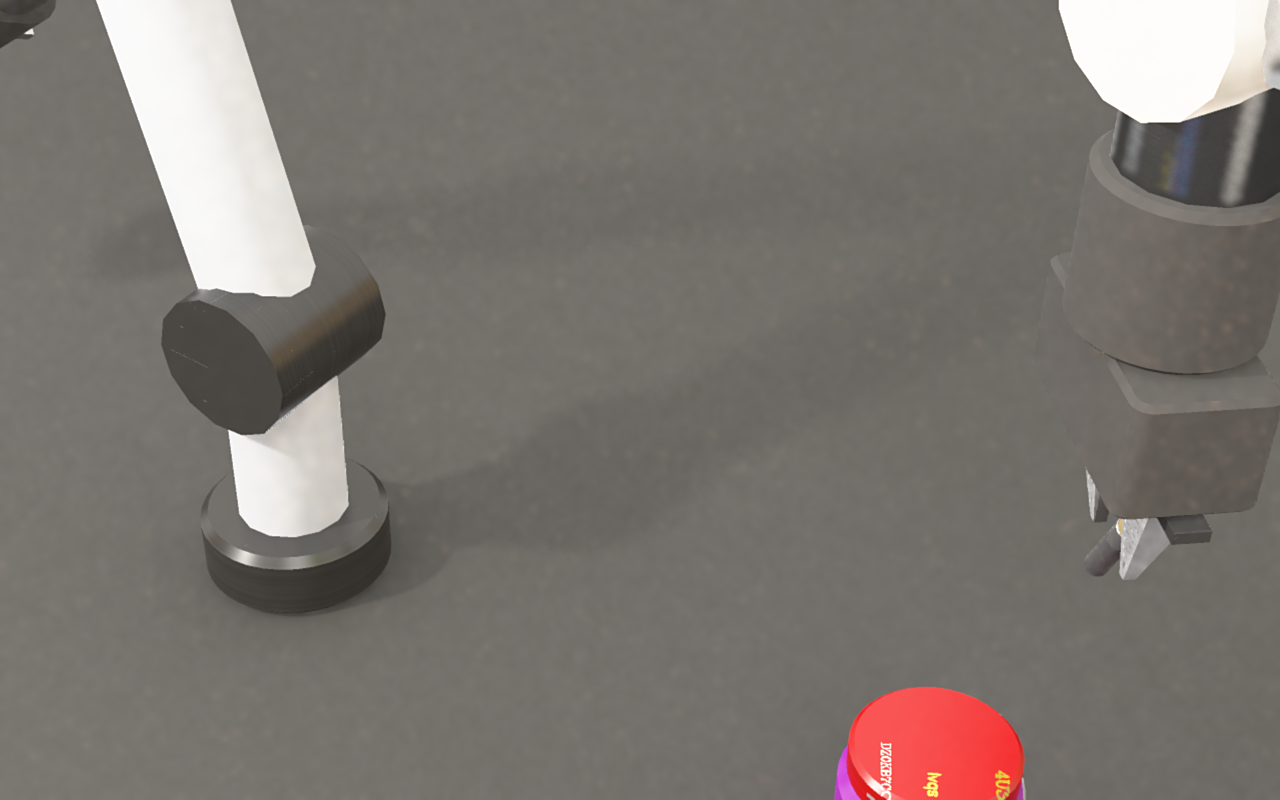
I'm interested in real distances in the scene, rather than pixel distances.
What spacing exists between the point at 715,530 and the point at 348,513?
7.31 inches

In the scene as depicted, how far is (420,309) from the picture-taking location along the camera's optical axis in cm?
114.3

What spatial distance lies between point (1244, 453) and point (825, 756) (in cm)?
25.7

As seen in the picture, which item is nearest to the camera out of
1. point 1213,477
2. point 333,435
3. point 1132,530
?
point 1213,477

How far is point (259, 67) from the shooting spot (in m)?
1.39

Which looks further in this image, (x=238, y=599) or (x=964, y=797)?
(x=238, y=599)

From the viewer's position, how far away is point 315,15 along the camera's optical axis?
4.806 feet

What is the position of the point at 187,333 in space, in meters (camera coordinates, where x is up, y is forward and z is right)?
(0.029, 0.855, -0.199)

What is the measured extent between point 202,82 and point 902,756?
392mm

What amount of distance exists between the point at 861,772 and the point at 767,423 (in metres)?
0.37

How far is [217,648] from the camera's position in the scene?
0.91 metres

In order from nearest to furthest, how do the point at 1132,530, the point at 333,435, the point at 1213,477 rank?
the point at 1213,477
the point at 1132,530
the point at 333,435

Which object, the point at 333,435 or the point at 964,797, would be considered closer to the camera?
the point at 964,797

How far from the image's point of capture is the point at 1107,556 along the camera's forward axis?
777mm

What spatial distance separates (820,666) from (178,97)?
1.264ft

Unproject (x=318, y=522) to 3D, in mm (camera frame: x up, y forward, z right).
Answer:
(-58, 920, -152)

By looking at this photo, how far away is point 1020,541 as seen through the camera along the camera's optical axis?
98.2cm

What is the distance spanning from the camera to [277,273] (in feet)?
2.77

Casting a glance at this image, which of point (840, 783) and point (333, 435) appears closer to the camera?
point (840, 783)

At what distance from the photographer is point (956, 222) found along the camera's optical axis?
4.054ft

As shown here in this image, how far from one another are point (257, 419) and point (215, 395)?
2.4 cm

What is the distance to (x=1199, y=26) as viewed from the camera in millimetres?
597

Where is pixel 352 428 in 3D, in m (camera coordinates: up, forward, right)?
(-0.015, 1.048, -0.155)
